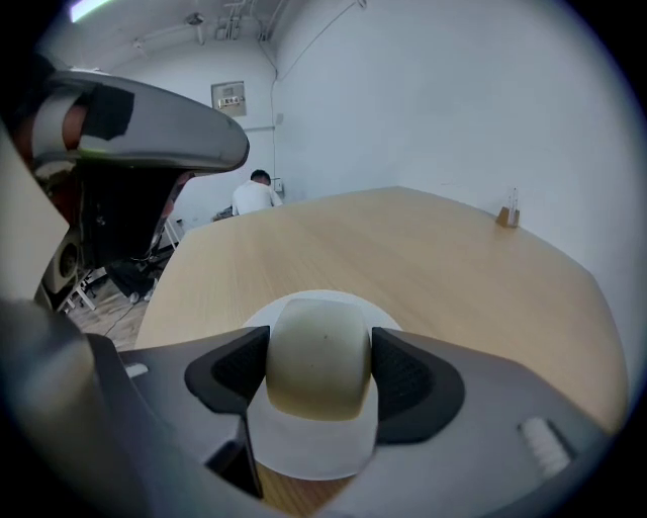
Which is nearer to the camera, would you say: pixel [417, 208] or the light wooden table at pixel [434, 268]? the light wooden table at pixel [434, 268]
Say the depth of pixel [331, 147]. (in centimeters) approximately 106.2 centimeters
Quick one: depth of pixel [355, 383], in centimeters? approximately 6.3 centimeters
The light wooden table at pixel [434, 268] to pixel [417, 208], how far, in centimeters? approximately 29.0 centimeters
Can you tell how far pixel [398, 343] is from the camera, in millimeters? approximately 61 millimeters
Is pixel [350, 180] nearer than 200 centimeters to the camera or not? yes
